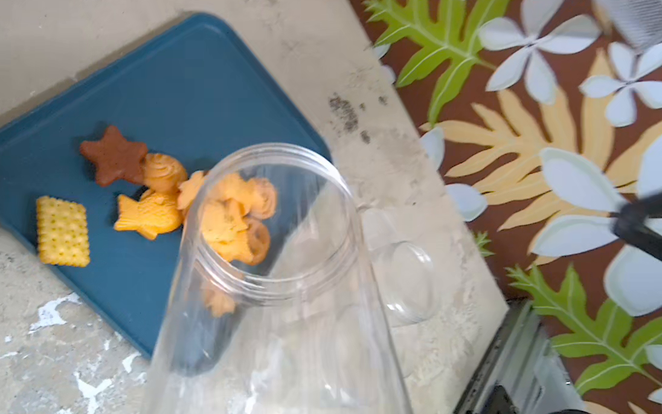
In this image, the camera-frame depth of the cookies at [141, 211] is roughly 11.9 in.
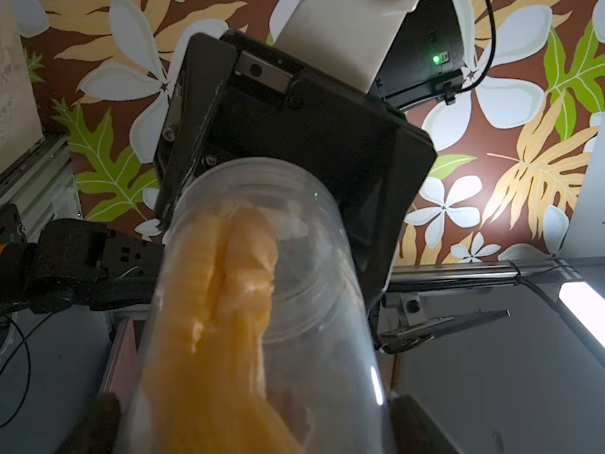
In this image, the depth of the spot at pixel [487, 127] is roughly 30.2 in.
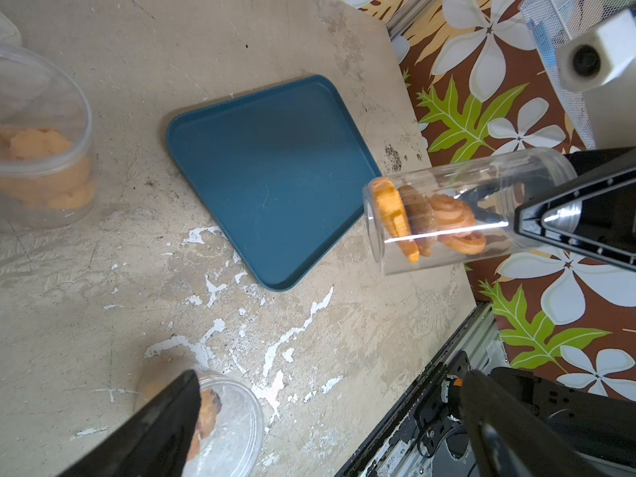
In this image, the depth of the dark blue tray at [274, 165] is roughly 14.4 in.
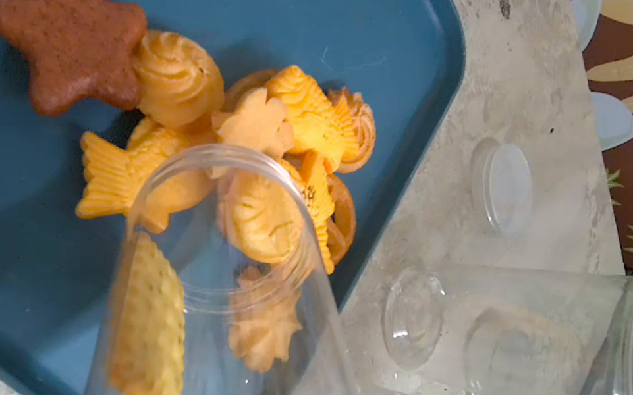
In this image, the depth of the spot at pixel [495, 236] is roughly 14.5 in.
